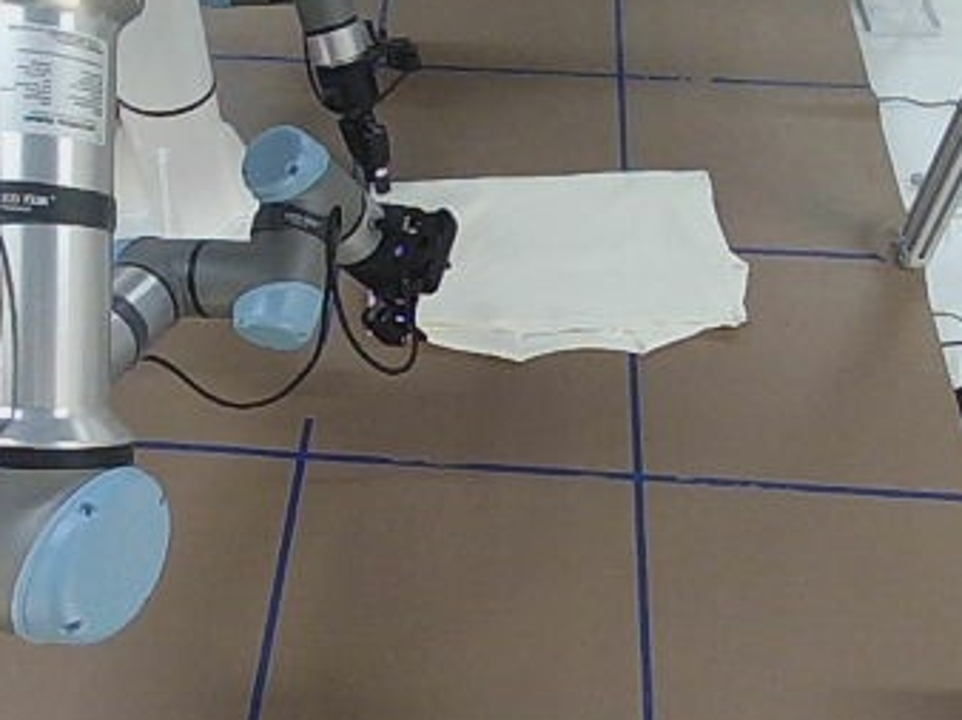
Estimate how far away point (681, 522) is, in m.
1.199
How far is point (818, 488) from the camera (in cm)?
122.6
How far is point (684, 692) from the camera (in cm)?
107.9
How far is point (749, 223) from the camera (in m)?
1.495
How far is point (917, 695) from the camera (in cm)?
107.6
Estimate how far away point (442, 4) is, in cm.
180.6
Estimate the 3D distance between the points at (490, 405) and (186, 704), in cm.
50.8
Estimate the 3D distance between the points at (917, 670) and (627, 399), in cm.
45.2
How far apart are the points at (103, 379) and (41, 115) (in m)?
0.161
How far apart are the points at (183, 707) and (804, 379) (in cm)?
83.9
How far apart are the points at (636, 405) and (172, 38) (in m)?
0.691
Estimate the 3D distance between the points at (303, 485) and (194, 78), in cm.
50.5
